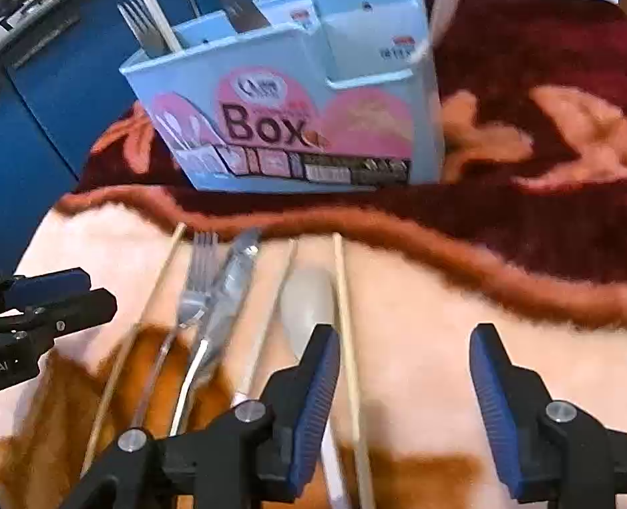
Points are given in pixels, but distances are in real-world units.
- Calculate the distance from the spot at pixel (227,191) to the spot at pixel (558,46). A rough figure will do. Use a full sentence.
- From the spot at pixel (227,191) to the spot at pixel (558,46) it is 29 cm.
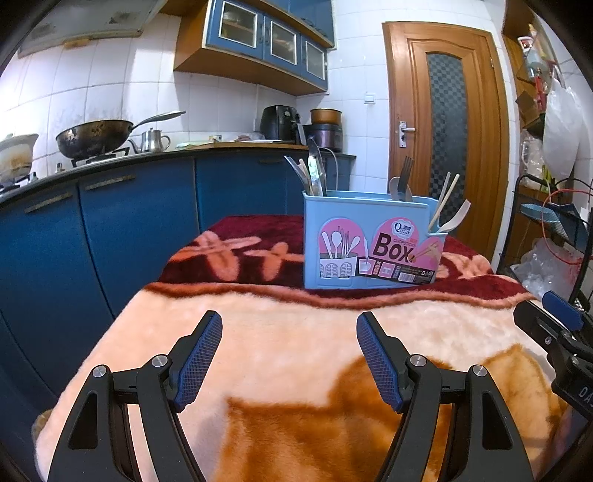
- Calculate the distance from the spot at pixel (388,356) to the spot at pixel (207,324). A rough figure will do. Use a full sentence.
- From the spot at pixel (388,356) to the spot at pixel (207,324) it is 8 cm.
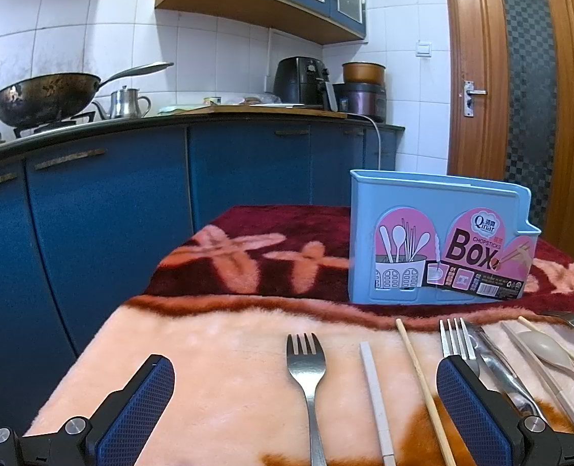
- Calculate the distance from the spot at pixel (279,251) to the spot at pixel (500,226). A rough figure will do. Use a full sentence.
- From the spot at pixel (279,251) to the spot at pixel (500,226) it is 24 cm.
